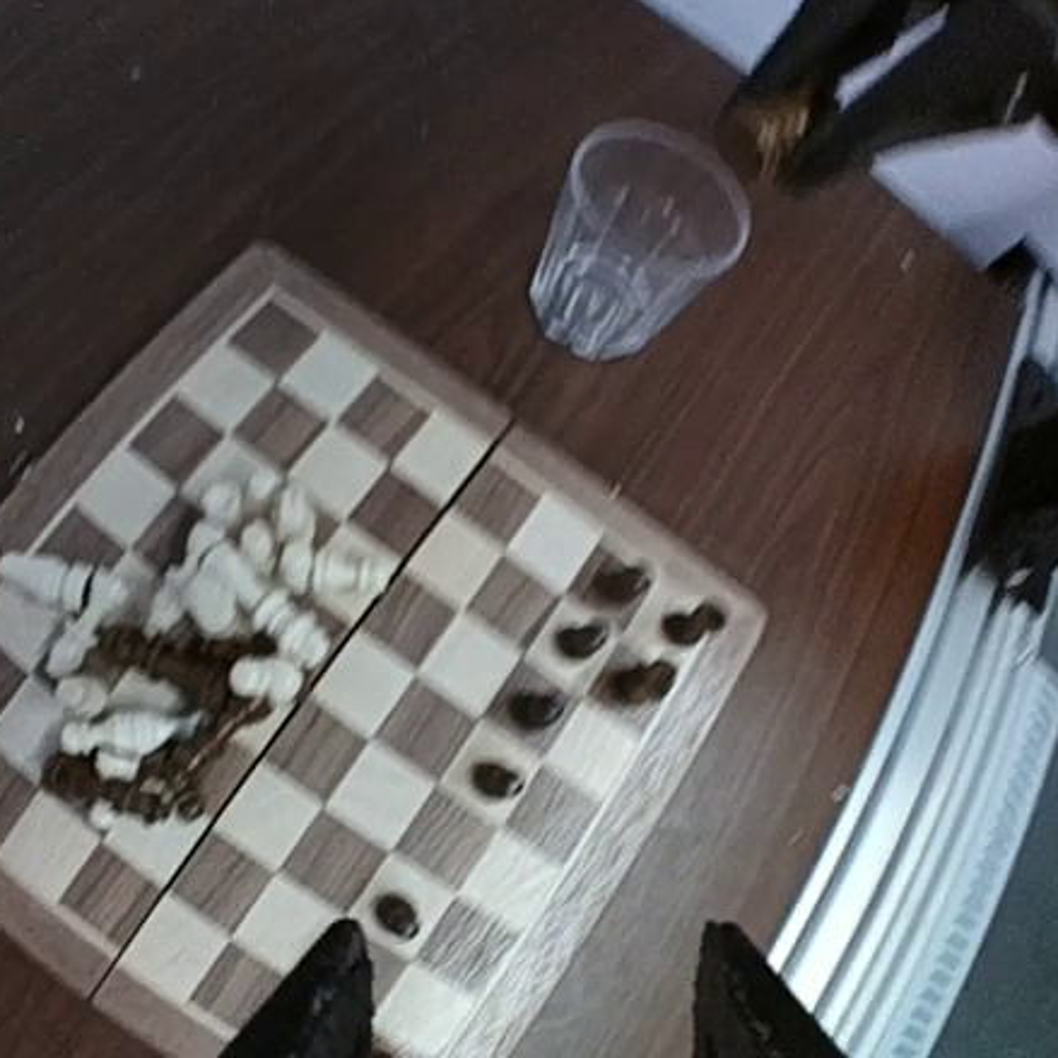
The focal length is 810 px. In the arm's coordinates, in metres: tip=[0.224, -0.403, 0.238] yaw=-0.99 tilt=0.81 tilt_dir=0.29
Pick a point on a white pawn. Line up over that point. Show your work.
White pawn: at (273, 680)
Where the gripper would land: (378, 865)
Gap right in the picture ≈ -0.040 m
Gap up in the picture ≈ 0.062 m
Picture right, in the arm's axes = (cos(yaw), sin(yaw)) = (cos(-0.99), sin(-0.99)) = (0.549, -0.836)
Picture up, in the arm's axes = (-sin(yaw), cos(yaw)) = (0.836, 0.549)
Move = gap right × picture right + gap up × picture up = -0.040 × (0.549, -0.836) + 0.062 × (0.836, 0.549) = (0.030, 0.067) m
Target = tip + move = (0.224, -0.403) + (0.030, 0.067) = (0.254, -0.336) m
Distance to move = √(0.030² + 0.067²) = 0.073 m
Lined up to begin with (within 0.02 m)? 0.073 ≥ 0.02, so no
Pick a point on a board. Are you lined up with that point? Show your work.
Board: at (343, 801)
Where the gripper would land: (378, 865)
Gap right in the picture ≈ -0.013 m
Gap up in the picture ≈ 0.023 m
Picture right, in the arm's axes = (cos(yaw), sin(yaw)) = (cos(-0.99), sin(-0.99)) = (0.549, -0.836)
Picture up, in the arm's axes = (-sin(yaw), cos(yaw)) = (0.836, 0.549)
Move = gap right × picture right + gap up × picture up = -0.013 × (0.549, -0.836) + 0.023 × (0.836, 0.549) = (0.012, 0.023) m
Target = tip + move = (0.224, -0.403) + (0.012, 0.023) = (0.236, -0.380) m
Distance to move = √(0.012² + 0.023²) = 0.026 m
Lined up (within 0.02 m)? 0.026 ≥ 0.02, so no
